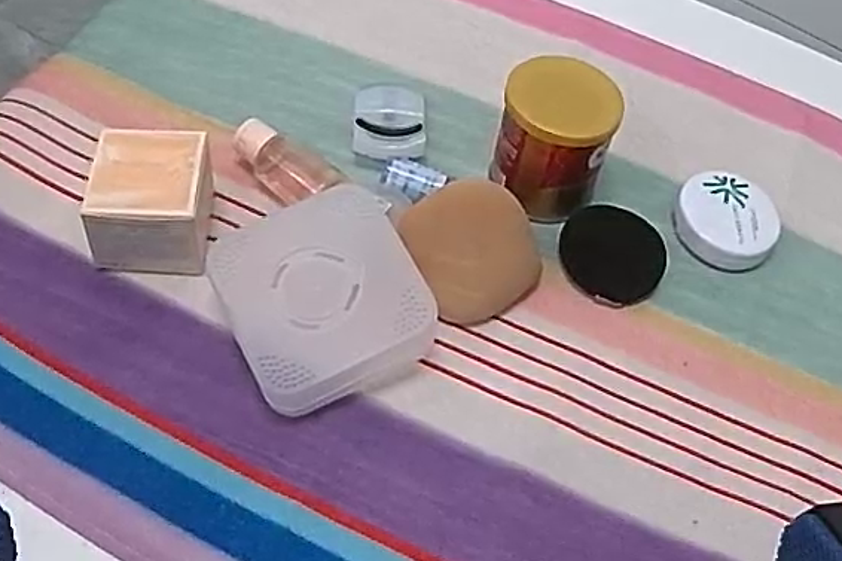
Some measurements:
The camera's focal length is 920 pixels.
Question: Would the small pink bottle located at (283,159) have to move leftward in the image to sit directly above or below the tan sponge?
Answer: no

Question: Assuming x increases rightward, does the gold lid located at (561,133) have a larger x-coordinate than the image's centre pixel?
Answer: yes

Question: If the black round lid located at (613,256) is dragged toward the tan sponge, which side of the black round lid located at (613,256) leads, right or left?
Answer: left

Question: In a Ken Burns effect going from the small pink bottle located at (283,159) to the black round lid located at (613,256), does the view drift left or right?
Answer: right

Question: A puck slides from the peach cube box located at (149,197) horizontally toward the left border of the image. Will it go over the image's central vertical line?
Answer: no

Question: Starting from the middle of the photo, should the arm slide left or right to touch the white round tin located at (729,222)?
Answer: right

